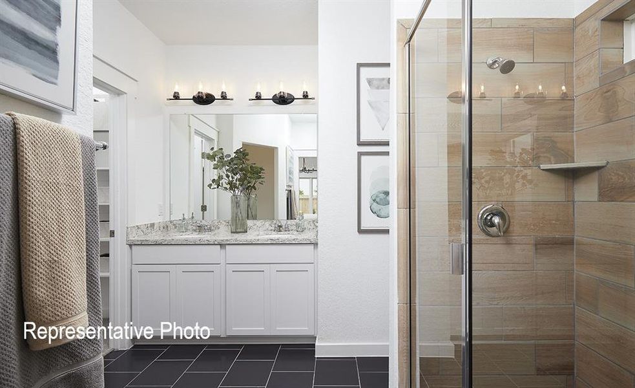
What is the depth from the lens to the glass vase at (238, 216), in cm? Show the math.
Opposite edges: (239, 195), (238, 233)
Real size across the view ≈ 33.3 cm
Size in pixels = √((239 - 238)² + (233 - 195)²) = 38 px
Focal length ≈ 400 px
Distance = focal length · real size / size in pixels = 400 · 33.3 / 38 = 350.5 cm
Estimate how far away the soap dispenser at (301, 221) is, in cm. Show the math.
Opposite edges: (299, 211), (301, 231)
Real size across the view ≈ 17.6 cm
Size in pixels = √((301 - 299)² + (231 - 211)²) = 20 px
Distance = focal length · real size / size in pixels = 400 · 17.6 / 20 = 352.0 cm
